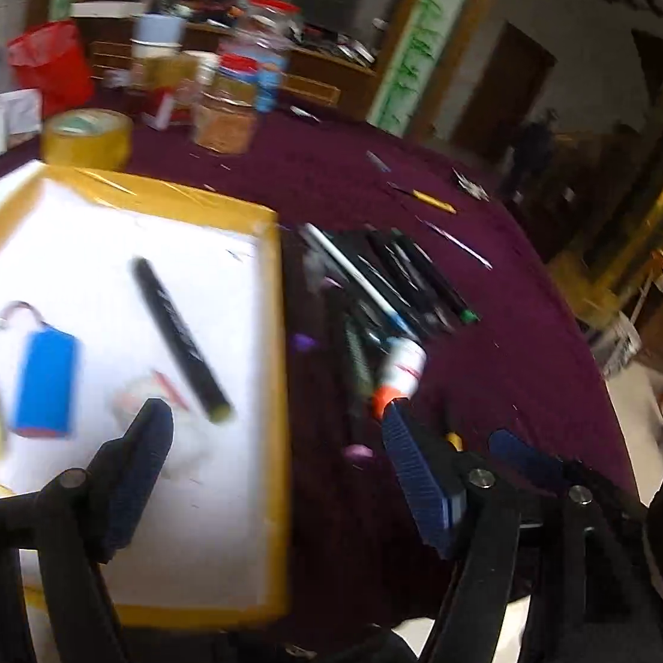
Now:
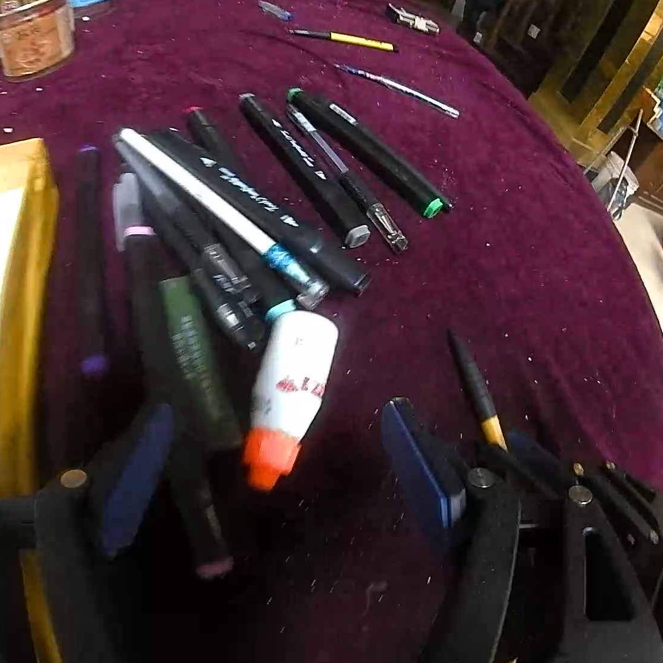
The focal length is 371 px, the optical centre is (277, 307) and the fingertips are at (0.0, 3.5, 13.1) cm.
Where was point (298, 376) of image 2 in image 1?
[408, 366]
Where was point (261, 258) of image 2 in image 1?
[384, 314]
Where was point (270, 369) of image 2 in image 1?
[394, 361]
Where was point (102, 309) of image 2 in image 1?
[299, 319]
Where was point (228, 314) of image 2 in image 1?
[371, 334]
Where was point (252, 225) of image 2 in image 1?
[382, 297]
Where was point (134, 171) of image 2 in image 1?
[315, 251]
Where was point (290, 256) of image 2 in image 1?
[400, 317]
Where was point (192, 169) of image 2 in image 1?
[349, 259]
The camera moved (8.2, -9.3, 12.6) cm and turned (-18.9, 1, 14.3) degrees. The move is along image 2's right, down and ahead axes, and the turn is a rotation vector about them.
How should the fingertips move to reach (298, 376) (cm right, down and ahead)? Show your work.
In image 1: (408, 366)
Lens distortion: small
With the camera's turn undone = (408, 366) rotated by (18.9, -1, -14.3) degrees = (398, 210)
Parallax in y = 210 - 376 = -166 px
Pixels from centre = 210 - 307 = -97 px
Depth = (focal length × move down - pixels from centre × move ahead) / parallax = (371 × (-9.3) - (-97) × 12.6) / (-166) = (-3450.3 - (-1222.2)) / (-166) = -2228.1 / (-166) = 13.4 cm
Right of the camera = (x - centre x) × depth / focal length = (298 - 277) × 13.4 / 371 = 0.8 cm
Down from the camera = (y - centre y) × depth / focal length = (376 - 307) × 13.4 / 371 = 2.5 cm
From the fingertips = (right, down, depth) - fingertips = (0.8, 2.5, 13.4) - (0.0, 3.5, 13.1) = (0.8, -1.0, 0.3) cm
If I closed now, would that point be between the fingertips? maybe
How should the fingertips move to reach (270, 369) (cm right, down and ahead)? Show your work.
In image 1: (394, 361)
Lens distortion: small
With the camera's turn undone = (394, 361) rotated by (18.9, -1, -14.3) degrees = (384, 208)
Parallax in y = 208 - 369 = -161 px
Pixels from centre = 208 - 307 = -99 px
Depth = (focal length × move down - pixels from centre × move ahead) / parallax = (371 × (-9.3) - (-99) × 12.6) / (-161) = (-3450.3 - (-1247.4)) / (-161) = -2202.9 / (-161) = 13.7 cm
Right of the camera = (x - centre x) × depth / focal length = (270 - 277) × 13.7 / 371 = -0.3 cm
Down from the camera = (y - centre y) × depth / focal length = (369 - 307) × 13.7 / 371 = 2.3 cm
From the fingertips = (right, down, depth) - fingertips = (-0.3, 2.3, 13.7) - (0.0, 3.5, 13.1) = (-0.3, -1.2, 0.6) cm
If I closed now, would that point be between the fingertips? maybe
